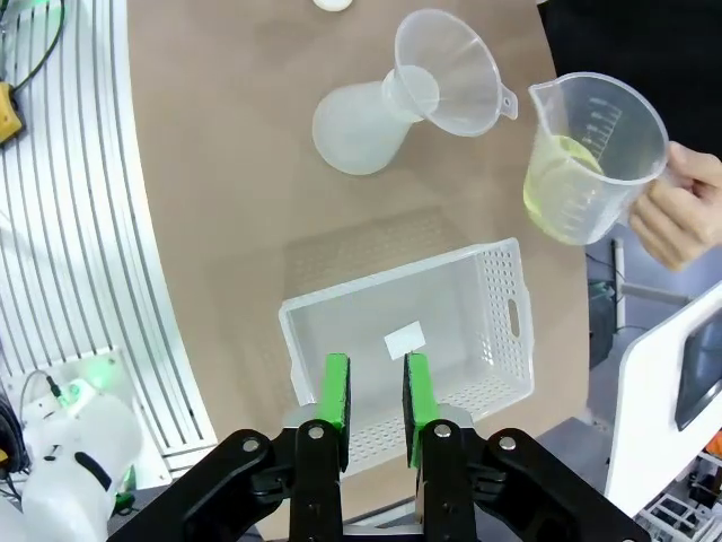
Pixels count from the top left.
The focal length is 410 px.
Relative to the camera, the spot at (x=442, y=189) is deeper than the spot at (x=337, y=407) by 389mm.
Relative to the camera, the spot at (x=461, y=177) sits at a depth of 511mm.
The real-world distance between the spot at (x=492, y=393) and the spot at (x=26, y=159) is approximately 759mm.
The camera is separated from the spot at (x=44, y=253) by 474mm.
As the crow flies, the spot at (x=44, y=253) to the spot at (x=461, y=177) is 607mm.
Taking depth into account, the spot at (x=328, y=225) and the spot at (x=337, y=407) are 363mm apart.
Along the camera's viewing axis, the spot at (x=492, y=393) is 517mm out.
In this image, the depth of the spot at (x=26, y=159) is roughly 446mm.
